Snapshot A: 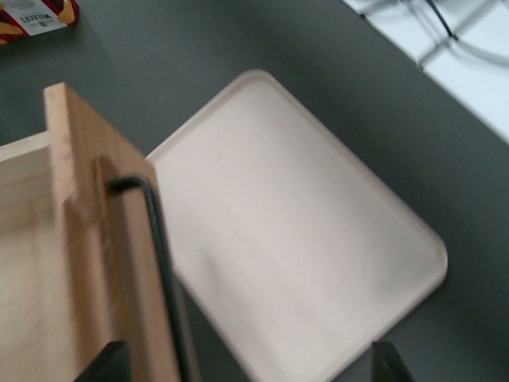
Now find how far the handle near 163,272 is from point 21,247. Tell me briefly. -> I'd say 147 millimetres.
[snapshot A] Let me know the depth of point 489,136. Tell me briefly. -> 483 millimetres.
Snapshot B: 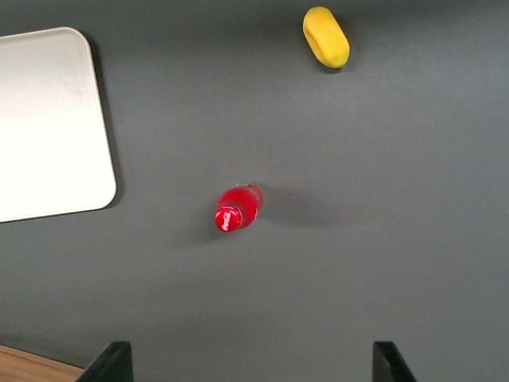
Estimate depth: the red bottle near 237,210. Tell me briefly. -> Close to 470 millimetres.
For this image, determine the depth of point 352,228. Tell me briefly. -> About 615 millimetres.
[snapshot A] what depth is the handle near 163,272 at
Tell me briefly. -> Maybe 265 millimetres.
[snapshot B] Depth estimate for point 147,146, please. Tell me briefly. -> Close to 621 millimetres.
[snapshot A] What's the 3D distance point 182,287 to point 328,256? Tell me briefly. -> Around 191 millimetres.
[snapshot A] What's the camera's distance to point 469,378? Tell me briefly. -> Point 469,378 sits about 420 millimetres away.
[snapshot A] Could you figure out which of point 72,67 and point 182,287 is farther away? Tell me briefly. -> I'd go with point 72,67.
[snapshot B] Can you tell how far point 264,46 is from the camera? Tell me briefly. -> The camera is 593 millimetres from point 264,46.
